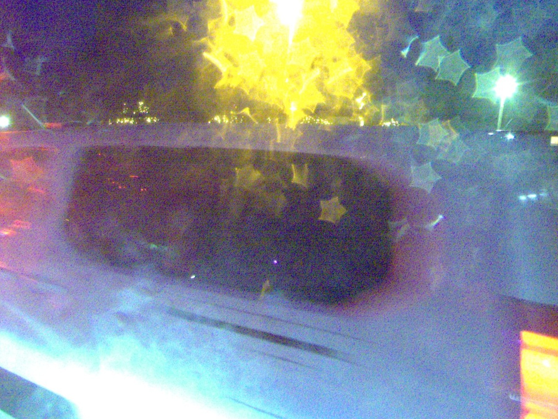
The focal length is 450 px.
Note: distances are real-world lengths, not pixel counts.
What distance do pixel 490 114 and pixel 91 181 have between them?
1.69 m

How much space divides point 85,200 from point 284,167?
1.04m

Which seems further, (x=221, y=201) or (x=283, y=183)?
(x=221, y=201)

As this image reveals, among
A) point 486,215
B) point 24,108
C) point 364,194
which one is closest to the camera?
point 486,215

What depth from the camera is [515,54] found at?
1.20 m

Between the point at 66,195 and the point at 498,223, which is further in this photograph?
the point at 66,195

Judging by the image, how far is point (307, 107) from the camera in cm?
165

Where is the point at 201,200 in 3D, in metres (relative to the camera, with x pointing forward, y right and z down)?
(1.70, -0.30, -0.03)

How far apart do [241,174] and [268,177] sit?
17 cm

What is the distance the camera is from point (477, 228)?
3.74ft

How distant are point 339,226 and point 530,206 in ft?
1.71

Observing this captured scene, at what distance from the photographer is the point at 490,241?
45.1 inches

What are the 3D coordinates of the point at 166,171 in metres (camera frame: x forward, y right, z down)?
(1.82, -0.46, -0.15)

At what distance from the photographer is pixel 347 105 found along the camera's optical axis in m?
1.50

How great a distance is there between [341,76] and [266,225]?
57 centimetres

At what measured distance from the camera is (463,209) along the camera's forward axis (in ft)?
3.78

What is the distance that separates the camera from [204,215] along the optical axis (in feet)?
5.42

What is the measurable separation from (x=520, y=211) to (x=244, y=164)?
2.96 ft

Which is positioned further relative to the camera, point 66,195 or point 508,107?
point 66,195

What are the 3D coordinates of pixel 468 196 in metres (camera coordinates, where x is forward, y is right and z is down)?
(1.14, 0.48, -0.03)

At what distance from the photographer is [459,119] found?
139cm

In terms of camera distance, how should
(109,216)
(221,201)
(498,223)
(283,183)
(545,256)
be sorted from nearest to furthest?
(545,256) < (498,223) < (283,183) < (221,201) < (109,216)

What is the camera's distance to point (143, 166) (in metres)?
1.91
